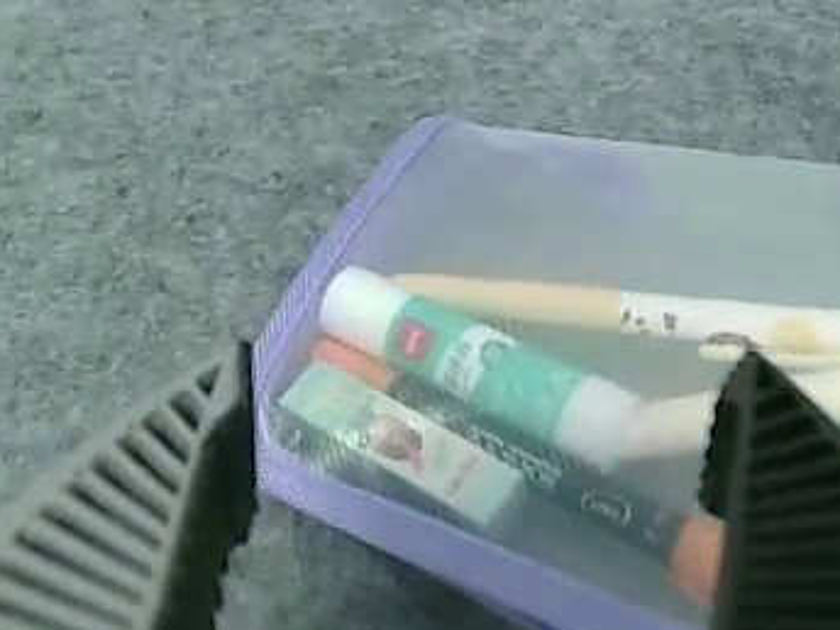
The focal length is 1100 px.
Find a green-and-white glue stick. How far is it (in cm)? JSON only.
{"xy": [545, 396], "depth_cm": 25.4}
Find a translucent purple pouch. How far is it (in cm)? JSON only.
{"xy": [631, 262], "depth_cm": 30.3}
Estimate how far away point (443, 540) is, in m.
0.236
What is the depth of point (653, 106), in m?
0.351
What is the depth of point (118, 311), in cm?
30.0
